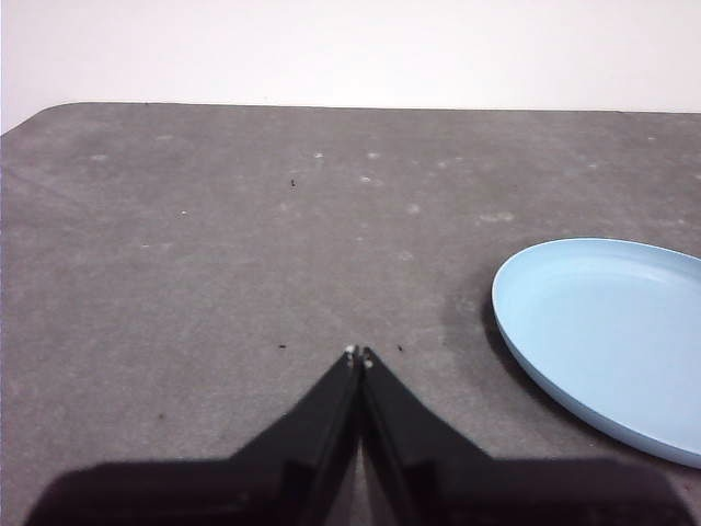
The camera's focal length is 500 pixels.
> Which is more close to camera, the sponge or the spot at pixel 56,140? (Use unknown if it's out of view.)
unknown
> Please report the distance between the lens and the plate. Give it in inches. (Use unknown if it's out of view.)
It's 13 inches away.
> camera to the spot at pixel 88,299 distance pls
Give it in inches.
13 inches.
